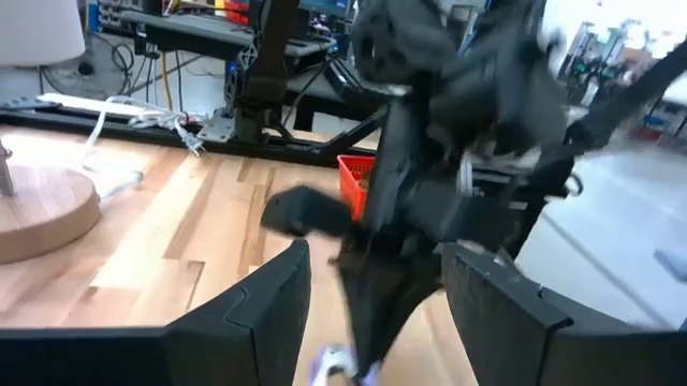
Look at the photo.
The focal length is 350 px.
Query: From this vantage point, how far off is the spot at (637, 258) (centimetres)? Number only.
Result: 234.5
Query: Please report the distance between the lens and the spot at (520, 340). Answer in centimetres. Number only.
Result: 6.7
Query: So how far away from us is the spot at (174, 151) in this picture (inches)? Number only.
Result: 21.9
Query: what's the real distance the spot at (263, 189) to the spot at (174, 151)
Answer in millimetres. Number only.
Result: 176
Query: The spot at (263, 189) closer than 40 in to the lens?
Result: Yes.
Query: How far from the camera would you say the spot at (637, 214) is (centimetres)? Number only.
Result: 304.1
